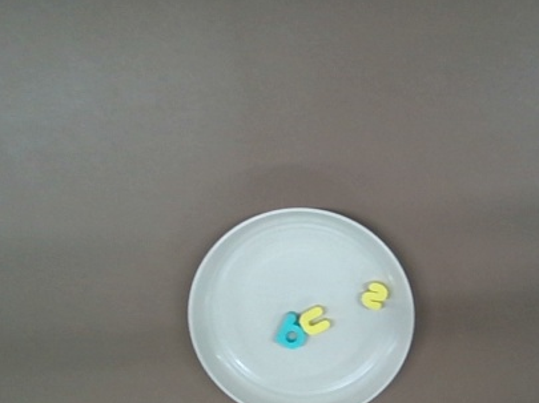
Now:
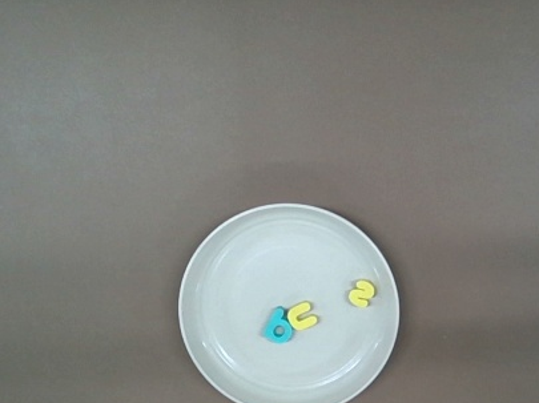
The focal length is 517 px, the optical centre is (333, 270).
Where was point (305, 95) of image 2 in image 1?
[309, 93]
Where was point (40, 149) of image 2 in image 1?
[38, 160]
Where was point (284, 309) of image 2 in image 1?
[296, 314]
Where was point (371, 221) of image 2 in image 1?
[382, 221]
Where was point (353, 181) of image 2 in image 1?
[362, 181]
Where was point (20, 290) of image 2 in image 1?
[26, 304]
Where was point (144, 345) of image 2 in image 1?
[155, 354]
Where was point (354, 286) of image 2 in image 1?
[367, 289]
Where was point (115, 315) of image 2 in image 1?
[124, 326]
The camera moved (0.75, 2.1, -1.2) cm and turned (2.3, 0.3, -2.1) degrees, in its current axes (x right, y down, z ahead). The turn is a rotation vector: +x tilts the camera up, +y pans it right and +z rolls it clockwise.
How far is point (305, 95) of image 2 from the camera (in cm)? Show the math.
Same point in image 1: (309, 93)
Lens distortion: small
Corrected for the turn = (309, 93) rotated by (-2.3, -0.3, 2.1) degrees = (313, 115)
Disparity in y = 115 - 95 = 20 px
Pixels from centre = 115 - 270 = -155 px
Depth = (focal length × move down - pixels from centre × move ahead) / disparity = (517 × 2.1 - (-155) × (-1.2)) / 20 = (1085.7 - 186) / 20 = 899.7 / 20 = 45.0 cm
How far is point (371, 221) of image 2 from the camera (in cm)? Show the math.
Same point in image 1: (382, 221)
Lens distortion: small
Corrected for the turn = (382, 221) rotated by (-2.3, -0.3, 2.1) degrees = (381, 244)
Disparity in y = 244 - 221 = 23 px
Pixels from centre = 244 - 270 = -26 px
Depth = (focal length × move down - pixels from centre × move ahead) / disparity = (517 × 2.1 - (-26) × (-1.2)) / 23 = (1085.7 - 31.2) / 23 = 1054.5 / 23 = 45.8 cm
